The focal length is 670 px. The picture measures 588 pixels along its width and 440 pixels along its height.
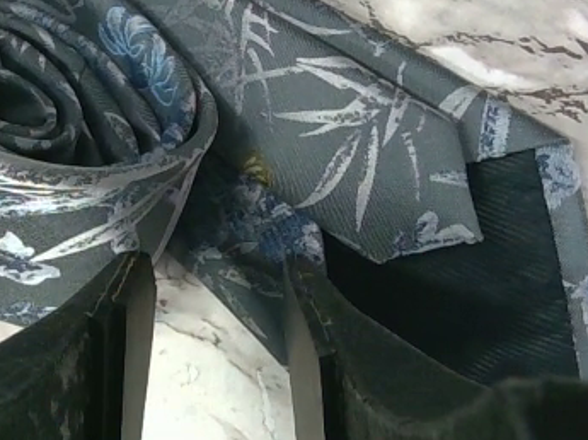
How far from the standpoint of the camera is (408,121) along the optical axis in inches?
5.26

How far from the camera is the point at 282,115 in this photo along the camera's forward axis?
5.63 inches

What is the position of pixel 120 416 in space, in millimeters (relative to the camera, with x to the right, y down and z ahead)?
(-29, 33, 112)

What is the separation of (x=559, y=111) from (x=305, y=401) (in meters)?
0.076

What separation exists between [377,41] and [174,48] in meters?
0.046

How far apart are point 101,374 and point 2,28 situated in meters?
0.086

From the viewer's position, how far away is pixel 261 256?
15.5 cm

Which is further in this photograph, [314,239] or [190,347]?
[190,347]

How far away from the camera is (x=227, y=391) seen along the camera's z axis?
184 mm

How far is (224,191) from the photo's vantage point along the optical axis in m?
0.155

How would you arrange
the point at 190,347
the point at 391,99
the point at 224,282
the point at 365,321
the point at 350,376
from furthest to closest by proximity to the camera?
the point at 190,347
the point at 224,282
the point at 391,99
the point at 365,321
the point at 350,376

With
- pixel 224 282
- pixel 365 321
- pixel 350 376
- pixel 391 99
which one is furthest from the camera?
pixel 224 282

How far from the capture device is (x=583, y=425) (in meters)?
0.033

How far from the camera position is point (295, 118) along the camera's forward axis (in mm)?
142

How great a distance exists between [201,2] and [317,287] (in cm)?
7.2

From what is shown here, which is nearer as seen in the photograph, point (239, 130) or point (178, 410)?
point (239, 130)

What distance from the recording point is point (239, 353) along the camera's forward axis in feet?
0.588

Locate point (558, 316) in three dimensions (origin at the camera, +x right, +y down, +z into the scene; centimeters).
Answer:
(5.2, 1.9, 13.8)

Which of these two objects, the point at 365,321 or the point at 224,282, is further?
the point at 224,282

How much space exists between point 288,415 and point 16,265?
8.3 cm

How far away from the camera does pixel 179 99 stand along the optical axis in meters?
0.145

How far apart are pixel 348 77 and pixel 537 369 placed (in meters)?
0.071

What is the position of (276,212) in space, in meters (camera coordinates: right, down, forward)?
(-0.004, -0.002, 0.150)
